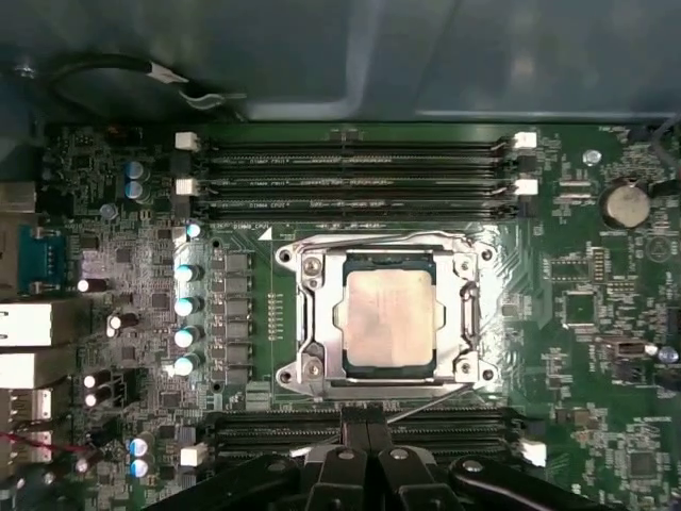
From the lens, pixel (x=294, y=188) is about 0.19 m away.
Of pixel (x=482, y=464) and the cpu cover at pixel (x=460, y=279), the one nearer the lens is pixel (x=482, y=464).
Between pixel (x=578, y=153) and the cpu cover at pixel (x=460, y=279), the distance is 0.08 m.
